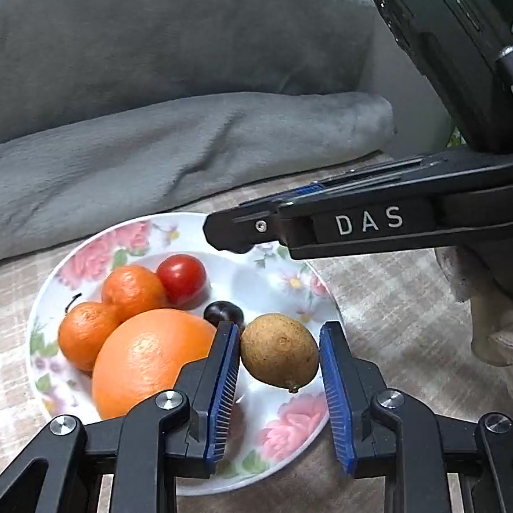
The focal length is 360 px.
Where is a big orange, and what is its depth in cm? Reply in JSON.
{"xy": [140, 358], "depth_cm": 12.6}
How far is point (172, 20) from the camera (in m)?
0.24
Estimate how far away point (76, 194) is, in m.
0.24
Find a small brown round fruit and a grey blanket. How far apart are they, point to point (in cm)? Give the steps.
Small brown round fruit: pixel (278, 348), depth ≈ 11.8 cm
Grey blanket: pixel (4, 128), depth ≈ 20.7 cm
Difference in the image plane ≈ 24.8 cm
Depth difference = 20.7 - 11.8 = 8.9 cm
Total distance = √(difference in the image plane² + depth difference²) = √(24.8² + 8.9²) = 26.3 cm
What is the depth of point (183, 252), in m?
0.24
